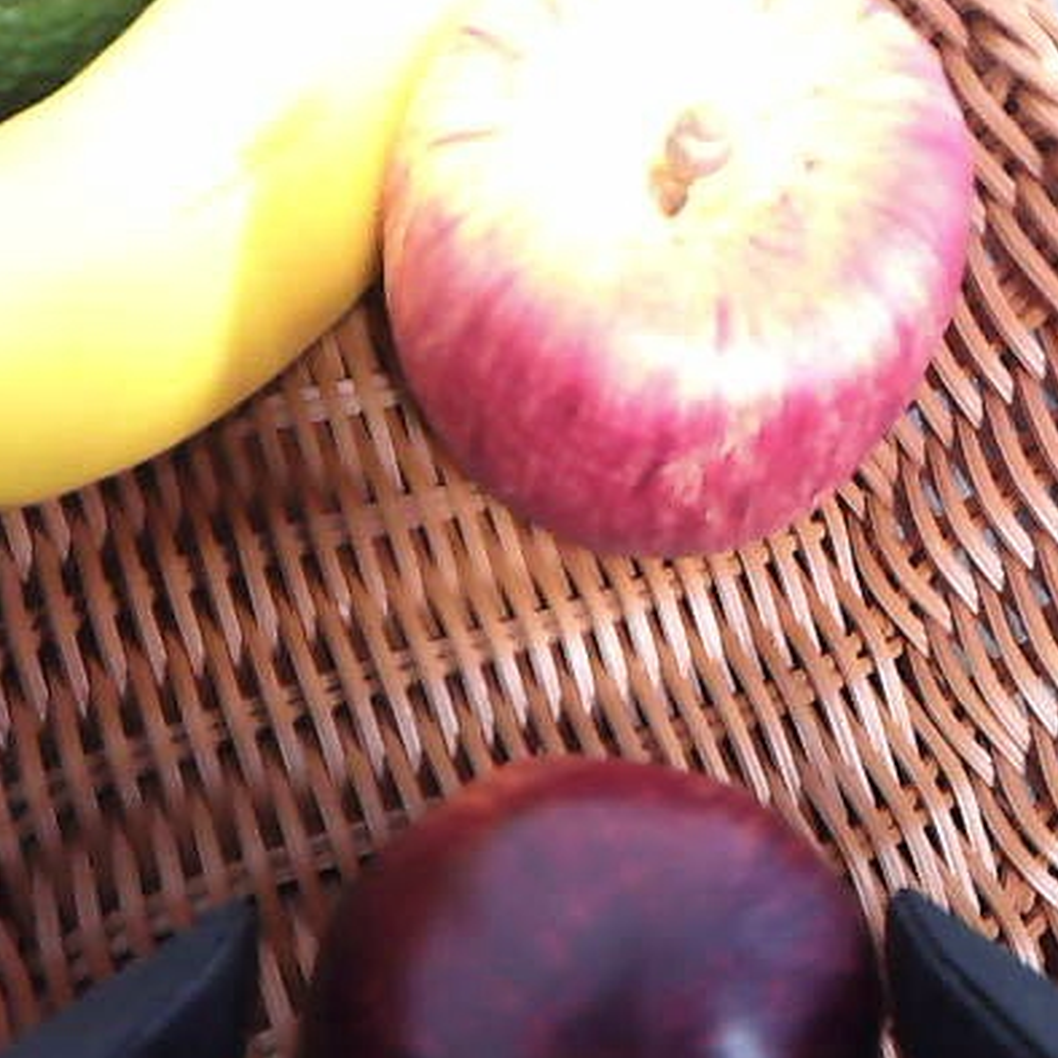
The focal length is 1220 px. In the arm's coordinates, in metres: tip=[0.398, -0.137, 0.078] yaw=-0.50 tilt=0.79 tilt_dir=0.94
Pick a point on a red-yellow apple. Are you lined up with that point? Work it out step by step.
Red-yellow apple: at (678, 248)
Spot straight below the gripper: (585, 930)
Offset right in the image ≈ 0.007 m
Offset up in the image ≈ 0.064 m
Image right, in the arm's axes = (cos(yaw), sin(yaw)) = (cos(-0.50), sin(-0.50)) = (0.878, -0.479)
Image up, in the arm's axes = (-sin(yaw), cos(yaw)) = (0.479, 0.878)
Move = offset right × image right + offset up × image up = 0.007 × (0.878, -0.479) + 0.064 × (0.479, 0.878) = (0.037, 0.053) m
Goal = tip + move = (0.398, -0.137) + (0.037, 0.053) = (0.435, -0.084) m
Length of the move = √(0.037² + 0.053²) = 0.065 m
Lined up (within 0.02 m)? 0.065 ≥ 0.02, so no
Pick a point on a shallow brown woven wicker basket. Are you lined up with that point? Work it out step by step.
Shallow brown woven wicker basket: at (584, 691)
Spot straight below the gripper: (585, 930)
Offset right in the image ≈ 0.005 m
Offset up in the image ≈ 0.041 m
Image right, in the arm's axes = (cos(yaw), sin(yaw)) = (cos(-0.50), sin(-0.50)) = (0.878, -0.479)
Image up, in the arm's axes = (-sin(yaw), cos(yaw)) = (0.479, 0.878)
Move = offset right × image right + offset up × image up = 0.005 × (0.878, -0.479) + 0.041 × (0.479, 0.878) = (0.024, 0.034) m
Goal = tip + move = (0.398, -0.137) + (0.024, 0.034) = (0.422, -0.103) m
Length of the move = √(0.024² + 0.034²) = 0.042 m
Lined up (within 0.02 m)? 0.042 ≥ 0.02, so no
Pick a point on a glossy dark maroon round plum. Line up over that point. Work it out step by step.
Glossy dark maroon round plum: at (597, 1024)
Spot straight below the gripper: (585, 930)
Offset right in the image ≈ -0.001 m
Offset up in the image ≈ -0.012 m
Image right, in the arm's axes = (cos(yaw), sin(yaw)) = (cos(-0.50), sin(-0.50)) = (0.878, -0.479)
Image up, in the arm's axes = (-sin(yaw), cos(yaw)) = (0.479, 0.878)
Move = offset right × image right + offset up × image up = -0.001 × (0.878, -0.479) + (-0.012) × (0.479, 0.878) = (-0.007, -0.010) m
Goal = tip + move = (0.398, -0.137) + (-0.007, -0.010) = (0.391, -0.147) m
Length of the move = √((-0.007)² + (-0.010)²) = 0.012 m
Lined up to begin with (within 0.02 m)? 0.012 < 0.02, so yes
